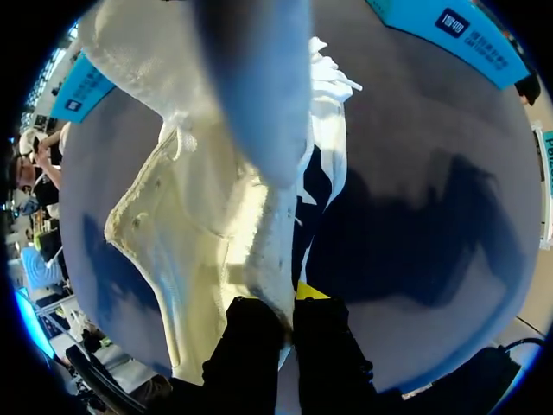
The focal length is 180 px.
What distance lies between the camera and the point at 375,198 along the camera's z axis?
0.149 meters

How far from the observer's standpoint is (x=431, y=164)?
141mm

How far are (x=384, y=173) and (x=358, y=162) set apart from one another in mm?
28

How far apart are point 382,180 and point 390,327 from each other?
163 mm

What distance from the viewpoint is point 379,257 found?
15.2 cm

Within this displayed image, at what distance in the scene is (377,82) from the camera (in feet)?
0.461

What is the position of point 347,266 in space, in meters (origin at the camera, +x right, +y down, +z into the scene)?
(0.054, 0.049, 0.155)

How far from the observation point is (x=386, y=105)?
0.142 meters

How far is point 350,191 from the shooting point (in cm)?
15.1

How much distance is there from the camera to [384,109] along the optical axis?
142 millimetres

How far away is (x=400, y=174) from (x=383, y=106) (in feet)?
0.233

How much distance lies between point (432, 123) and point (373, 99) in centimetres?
7.7

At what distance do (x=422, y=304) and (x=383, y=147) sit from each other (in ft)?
0.594

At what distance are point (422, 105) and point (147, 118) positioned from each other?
34.5cm

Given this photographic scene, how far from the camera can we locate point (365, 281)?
0.154 m

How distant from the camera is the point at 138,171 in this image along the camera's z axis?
0.170 m

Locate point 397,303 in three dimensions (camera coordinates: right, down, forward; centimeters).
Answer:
(11.7, 9.8, 15.2)

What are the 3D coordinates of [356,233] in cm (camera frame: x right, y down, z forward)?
(6.0, 1.8, 15.3)
